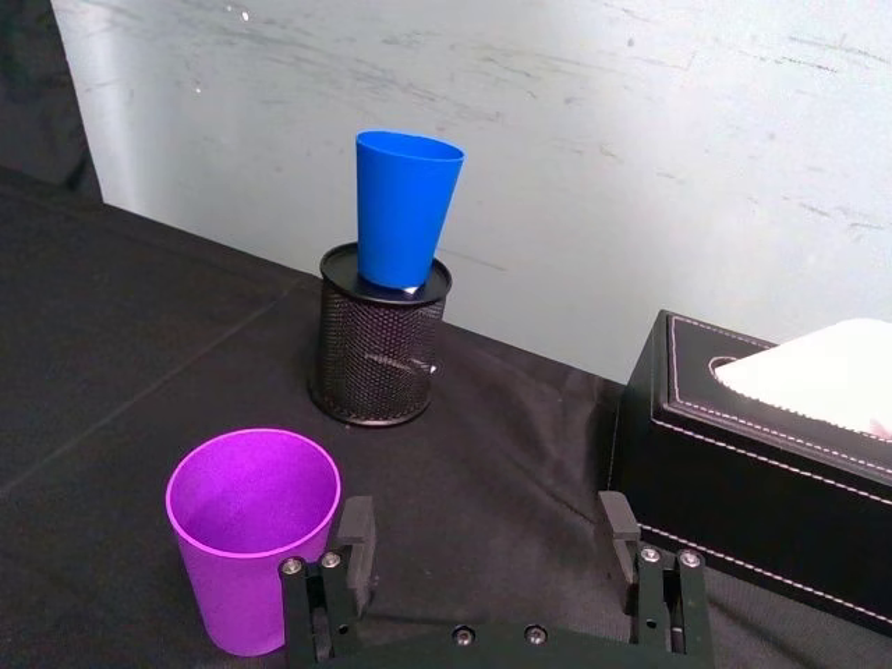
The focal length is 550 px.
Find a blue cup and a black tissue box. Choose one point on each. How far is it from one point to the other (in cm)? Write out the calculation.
Blue cup: at (406, 209), depth ≈ 30.6 cm
Black tissue box: at (753, 462), depth ≈ 27.7 cm
Offset across the image ≈ 22.4 cm
Depth offset = 30.6 - 27.7 = 2.9 cm
Total distance = √(offset across the image² + depth offset²) = √(22.4² + 2.9²) = 22.6 cm
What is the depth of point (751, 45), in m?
0.55
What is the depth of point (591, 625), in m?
0.27
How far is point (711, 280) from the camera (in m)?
0.67
